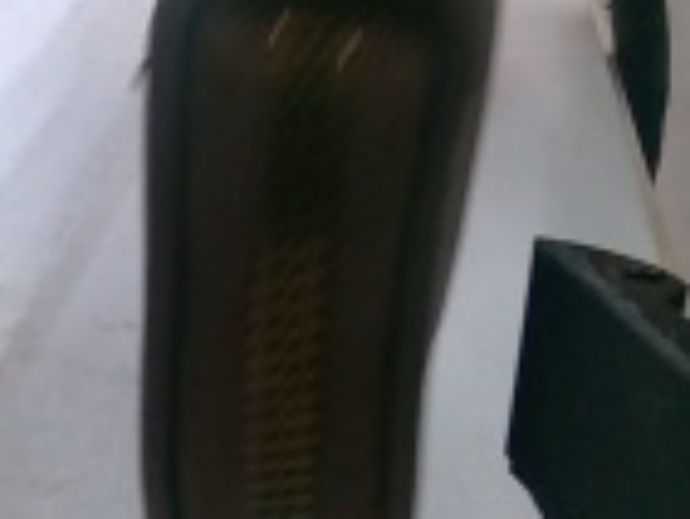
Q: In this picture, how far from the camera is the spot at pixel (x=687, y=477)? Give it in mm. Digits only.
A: 86
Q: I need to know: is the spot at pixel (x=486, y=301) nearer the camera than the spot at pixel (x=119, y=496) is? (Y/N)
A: N
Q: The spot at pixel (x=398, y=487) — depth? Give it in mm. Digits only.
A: 113
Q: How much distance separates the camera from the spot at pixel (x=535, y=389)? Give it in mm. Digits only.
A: 120
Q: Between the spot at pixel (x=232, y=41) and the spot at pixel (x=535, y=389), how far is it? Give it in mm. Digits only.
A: 51
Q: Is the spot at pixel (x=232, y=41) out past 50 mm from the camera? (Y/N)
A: Y
